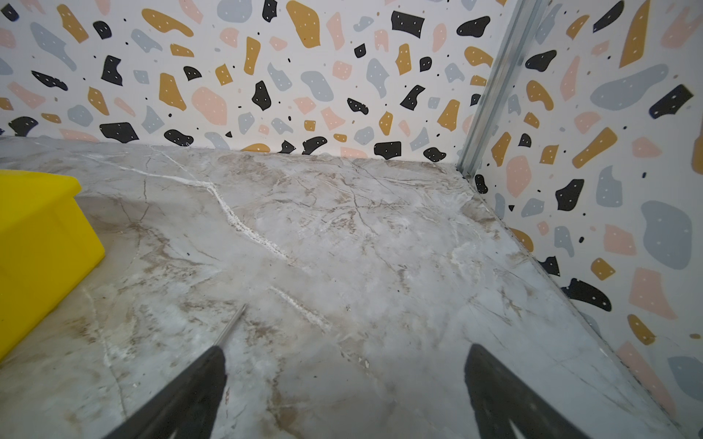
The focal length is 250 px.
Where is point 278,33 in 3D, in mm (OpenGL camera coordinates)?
(-106, 269, -385)

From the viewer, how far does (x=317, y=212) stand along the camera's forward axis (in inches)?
12.89

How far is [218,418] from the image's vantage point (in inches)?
6.14

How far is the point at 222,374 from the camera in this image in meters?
0.092

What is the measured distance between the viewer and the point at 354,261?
267mm

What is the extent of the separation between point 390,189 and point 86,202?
39.4 centimetres

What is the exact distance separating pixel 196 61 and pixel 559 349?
57.7cm

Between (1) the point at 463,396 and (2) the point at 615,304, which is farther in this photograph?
(2) the point at 615,304

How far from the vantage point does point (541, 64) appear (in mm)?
371

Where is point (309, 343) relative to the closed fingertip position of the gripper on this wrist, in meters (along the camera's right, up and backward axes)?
(-0.028, -0.044, -0.103)

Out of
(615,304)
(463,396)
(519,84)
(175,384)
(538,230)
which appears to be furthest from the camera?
(519,84)

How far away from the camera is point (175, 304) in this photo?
21.1 centimetres

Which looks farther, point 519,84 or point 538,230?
point 519,84

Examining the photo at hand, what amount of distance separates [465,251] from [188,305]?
29.3cm

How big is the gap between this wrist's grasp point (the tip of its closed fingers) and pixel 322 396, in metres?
0.102

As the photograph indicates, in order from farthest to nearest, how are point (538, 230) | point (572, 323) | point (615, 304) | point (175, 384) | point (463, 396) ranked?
point (538, 230) → point (615, 304) → point (572, 323) → point (463, 396) → point (175, 384)

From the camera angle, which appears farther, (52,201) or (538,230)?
(538,230)

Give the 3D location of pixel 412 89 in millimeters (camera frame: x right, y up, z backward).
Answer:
(118, 215, -442)

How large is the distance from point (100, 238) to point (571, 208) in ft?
1.824

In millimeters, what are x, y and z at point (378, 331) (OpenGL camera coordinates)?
(27, -91, -210)

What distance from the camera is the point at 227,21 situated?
1.224 ft

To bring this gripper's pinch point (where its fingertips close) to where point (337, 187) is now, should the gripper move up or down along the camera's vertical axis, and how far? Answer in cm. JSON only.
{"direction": "up", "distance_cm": 9.4}

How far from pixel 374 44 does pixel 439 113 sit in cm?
16.8

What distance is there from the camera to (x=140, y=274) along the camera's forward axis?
0.229 meters

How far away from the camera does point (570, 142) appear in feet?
1.072

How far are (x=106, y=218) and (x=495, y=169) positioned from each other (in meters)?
0.586

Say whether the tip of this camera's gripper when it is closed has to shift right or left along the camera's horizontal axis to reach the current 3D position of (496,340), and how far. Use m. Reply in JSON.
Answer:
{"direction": "right", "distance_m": 0.132}
